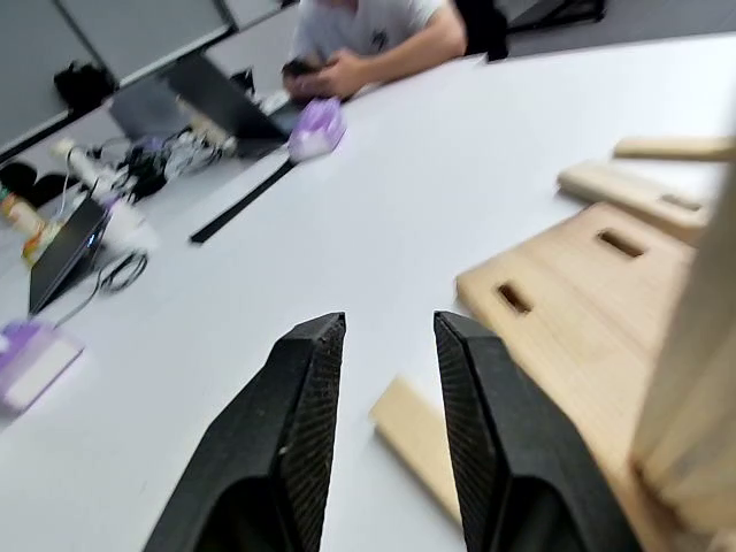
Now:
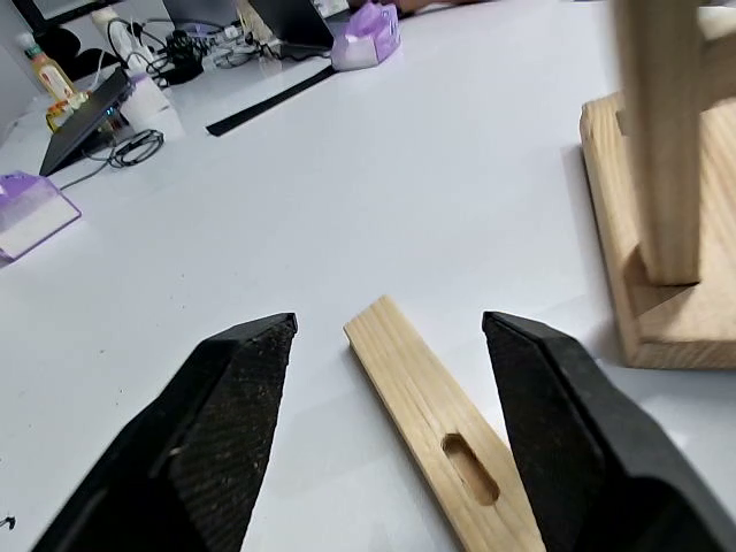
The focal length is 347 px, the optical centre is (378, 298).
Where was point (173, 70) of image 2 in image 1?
[138, 185]
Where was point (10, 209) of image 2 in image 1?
[16, 363]
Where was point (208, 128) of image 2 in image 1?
[193, 237]
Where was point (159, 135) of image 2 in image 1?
[143, 253]
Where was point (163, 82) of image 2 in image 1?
[132, 198]
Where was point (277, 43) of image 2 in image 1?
[233, 140]
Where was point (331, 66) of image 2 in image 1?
[290, 159]
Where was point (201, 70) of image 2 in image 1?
[166, 180]
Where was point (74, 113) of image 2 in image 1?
[50, 246]
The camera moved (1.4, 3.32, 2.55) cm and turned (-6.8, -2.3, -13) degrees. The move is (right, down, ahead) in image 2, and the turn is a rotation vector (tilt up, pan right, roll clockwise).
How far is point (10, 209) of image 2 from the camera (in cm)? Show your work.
Same point in image 1: (16, 363)
Lens distortion: small
Corrected for the turn = (16, 363) rotated by (6.8, 2.3, 13) degrees = (44, 242)
Shift in x = 44 - 10 = 34 px
Pixels from centre = 44 - 378 = -334 px
Depth = (focal length * move right - pixels from centre * move ahead) / shift = (347 * 1.4 - (-334) * 2.55) / 34 = (485.8 - (-851.7)) / 34 = 1337.5 / 34 = 39.3 cm
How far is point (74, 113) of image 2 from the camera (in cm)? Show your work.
Same point in image 1: (50, 246)
Lens distortion: small
Corrected for the turn = (50, 246) rotated by (6.8, 2.3, 13) degrees = (88, 134)
Shift in y = 134 - 113 = 21 px
Pixels from centre = 134 - 298 = -164 px
Depth = (focal length * move down - pixels from centre * move ahead) / shift = (347 * 3.32 - (-164) * 2.55) / 21 = (1152.04 - (-418.2)) / 21 = 1570.24 / 21 = 74.8 cm
